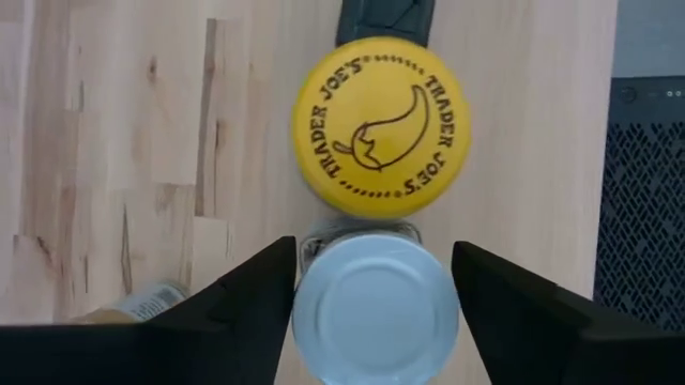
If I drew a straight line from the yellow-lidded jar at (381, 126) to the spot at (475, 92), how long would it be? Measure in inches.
around 5.3 in
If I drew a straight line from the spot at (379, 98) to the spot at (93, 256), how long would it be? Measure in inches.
around 14.6 in
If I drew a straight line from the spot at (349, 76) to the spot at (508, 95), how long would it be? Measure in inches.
around 5.8 in
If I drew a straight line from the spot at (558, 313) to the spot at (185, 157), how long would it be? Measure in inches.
around 13.7 in
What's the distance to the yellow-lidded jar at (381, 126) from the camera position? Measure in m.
around 0.090 m
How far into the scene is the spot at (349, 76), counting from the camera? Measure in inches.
around 3.6 in
